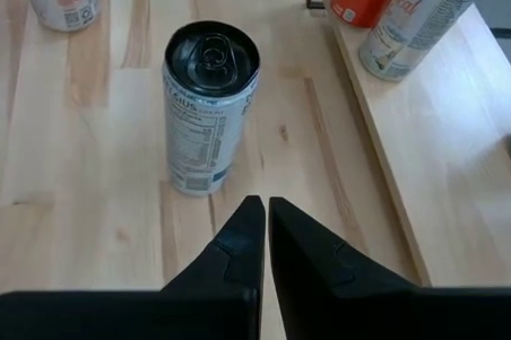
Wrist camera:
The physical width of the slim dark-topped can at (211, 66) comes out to 5.2 centimetres.
